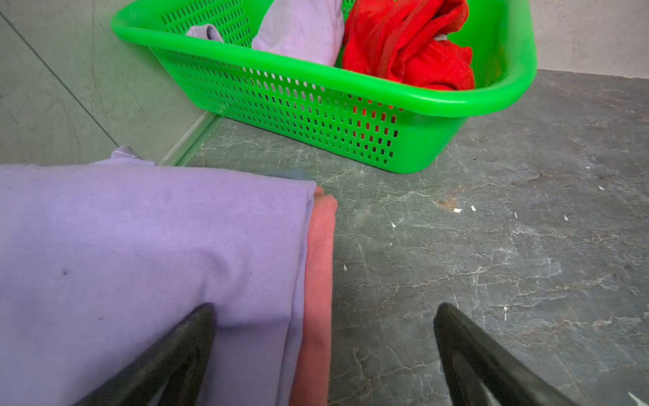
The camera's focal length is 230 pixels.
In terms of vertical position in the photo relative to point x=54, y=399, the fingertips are further up.
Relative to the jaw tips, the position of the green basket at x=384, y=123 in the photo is higher.
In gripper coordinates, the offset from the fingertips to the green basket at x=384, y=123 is 46 mm right, 56 mm up and 110 mm forward.
